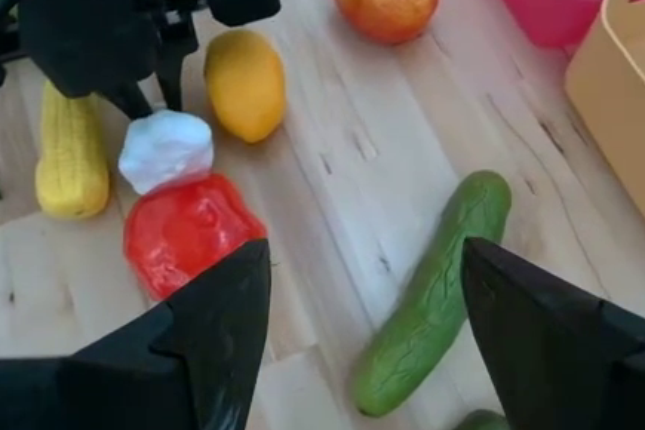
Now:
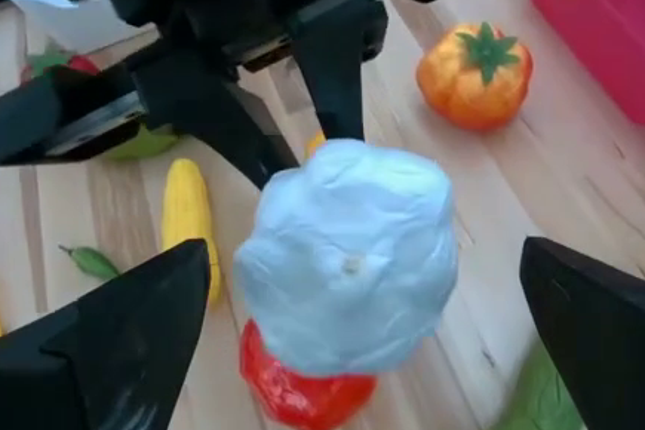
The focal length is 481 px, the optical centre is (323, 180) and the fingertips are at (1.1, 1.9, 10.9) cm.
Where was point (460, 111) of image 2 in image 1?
[371, 17]
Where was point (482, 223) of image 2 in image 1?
[388, 136]
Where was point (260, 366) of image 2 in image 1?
[143, 247]
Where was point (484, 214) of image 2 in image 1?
[390, 127]
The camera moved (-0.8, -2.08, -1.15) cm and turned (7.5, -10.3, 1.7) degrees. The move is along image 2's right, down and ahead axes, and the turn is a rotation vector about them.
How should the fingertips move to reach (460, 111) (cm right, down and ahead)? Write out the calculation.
In image 1: (371, 17)
Lens distortion: small
With the camera's turn undone = (371, 17) rotated by (-7.5, 10.3, -1.7) degrees = (454, 78)
Parallax in y = 78 - 111 = -33 px
Pixels from centre = 78 - 180 = -102 px
Depth = (focal length * move down - pixels from centre * move ahead) / parallax = (481 * (-2.08) - (-102) * (-1.15)) / (-33) = (-1000.48 - 117.3) / (-33) = -1117.78 / (-33) = 33.9 cm
Right of the camera = (x - centre x) * depth / focal length = (460 - 323) * 33.9 / 481 = 9.7 cm
Down from the camera = (y - centre y) * depth / focal length = (111 - 180) * 33.9 / 481 = -4.9 cm
From the fingertips = (right, down, depth) - fingertips = (9.7, -4.9, 33.9) - (1.1, 1.9, 10.9) = (8.6, -6.8, 23.0) cm
Between the fingers? no
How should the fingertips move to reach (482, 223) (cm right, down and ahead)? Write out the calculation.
In image 1: (388, 136)
Lens distortion: small
With the camera's turn undone = (388, 136) rotated by (-7.5, 10.3, -1.7) degrees = (478, 195)
Parallax in y = 195 - 223 = -28 px
Pixels from centre = 195 - 180 = 15 px
Depth = (focal length * move down - pixels from centre * move ahead) / parallax = (481 * (-2.08) - 15 * (-1.15)) / (-28) = (-1000.48 - (-17.25)) / (-28) = -983.23 / (-28) = 35.1 cm
Right of the camera = (x - centre x) * depth / focal length = (482 - 323) * 35.1 / 481 = 11.6 cm
Down from the camera = (y - centre y) * depth / focal length = (223 - 180) * 35.1 / 481 = 3.1 cm
From the fingertips = (right, down, depth) - fingertips = (11.6, 3.1, 35.1) - (1.1, 1.9, 10.9) = (10.5, 1.2, 24.2) cm
Between the fingers? no
